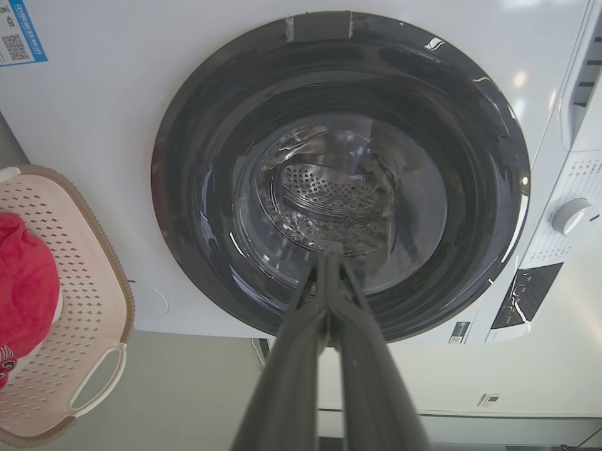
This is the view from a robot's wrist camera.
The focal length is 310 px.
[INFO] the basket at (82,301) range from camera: 511mm
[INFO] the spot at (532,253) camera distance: 434mm
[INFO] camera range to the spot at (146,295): 612mm
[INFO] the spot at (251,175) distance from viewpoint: 424mm
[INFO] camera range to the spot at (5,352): 407mm
